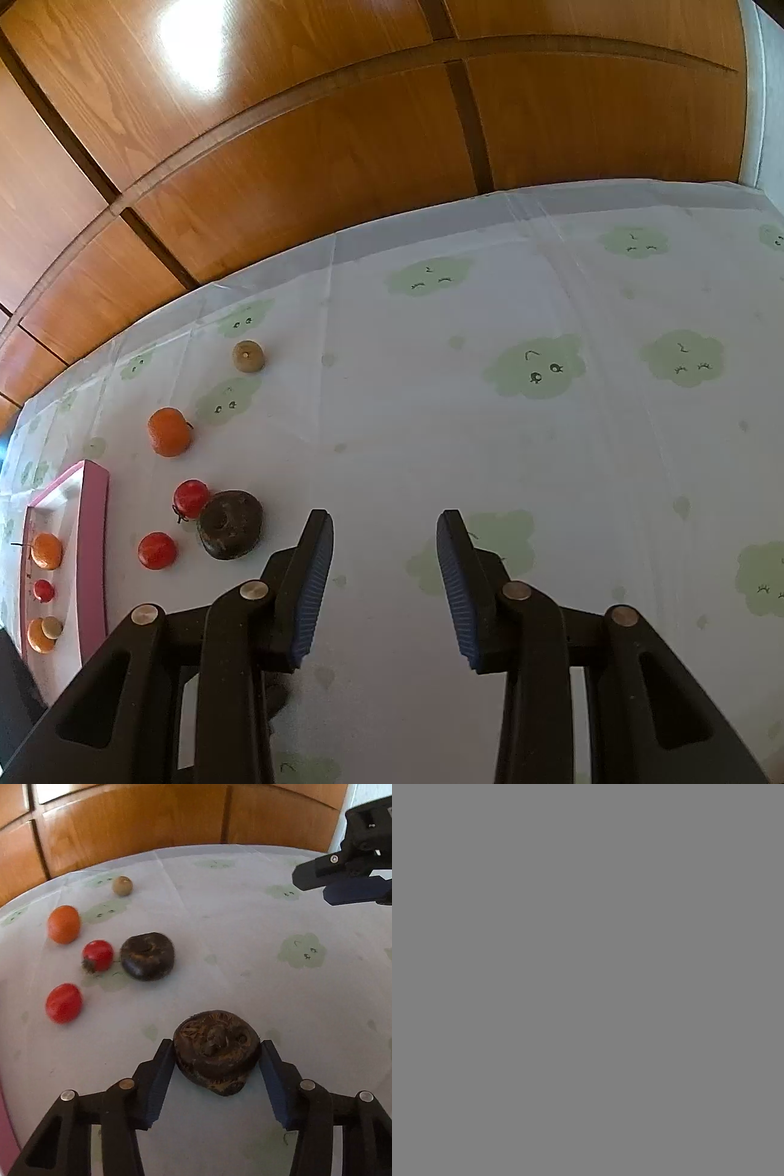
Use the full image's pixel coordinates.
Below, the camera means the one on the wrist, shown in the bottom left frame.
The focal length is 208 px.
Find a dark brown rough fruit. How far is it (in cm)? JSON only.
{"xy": [216, 1051], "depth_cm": 10.0}
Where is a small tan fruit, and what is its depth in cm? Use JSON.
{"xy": [122, 886], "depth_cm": 20.6}
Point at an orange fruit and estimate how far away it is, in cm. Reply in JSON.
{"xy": [63, 924], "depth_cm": 14.9}
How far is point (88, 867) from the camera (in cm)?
29.5
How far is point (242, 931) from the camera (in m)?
0.20
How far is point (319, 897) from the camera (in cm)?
26.5
